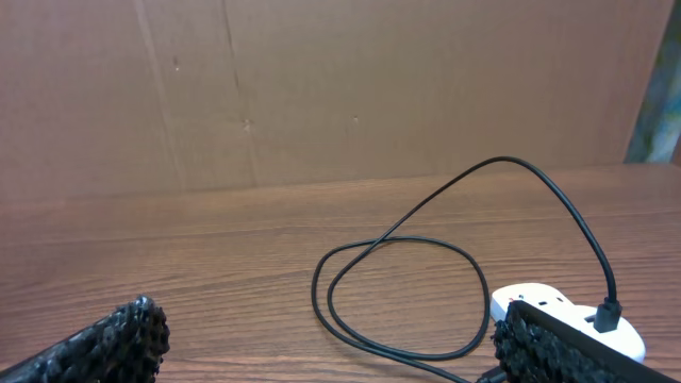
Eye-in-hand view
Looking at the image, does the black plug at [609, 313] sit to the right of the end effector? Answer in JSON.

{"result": true}

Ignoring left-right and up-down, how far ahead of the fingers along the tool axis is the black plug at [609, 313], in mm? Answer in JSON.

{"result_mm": 105}

